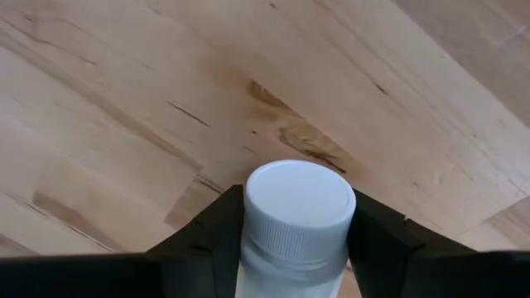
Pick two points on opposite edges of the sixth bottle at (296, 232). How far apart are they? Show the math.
Actual span: about 3.4 cm
Edge pixels: (243, 226), (346, 238)
Span in pixels = sqrt((346 - 243)^2 + (238 - 226)^2) = 104 px
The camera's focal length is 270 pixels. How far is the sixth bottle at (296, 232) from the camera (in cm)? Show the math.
Depth = focal length * actual span / span in pixels = 270 * 3.4 / 104 = 8.8 cm
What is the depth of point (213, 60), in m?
0.090
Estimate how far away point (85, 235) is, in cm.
14.9
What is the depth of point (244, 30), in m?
0.084
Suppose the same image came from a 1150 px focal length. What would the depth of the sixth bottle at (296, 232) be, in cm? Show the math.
Depth = focal length * actual span / span in pixels = 1150 * 3.4 / 104 = 37.6 cm
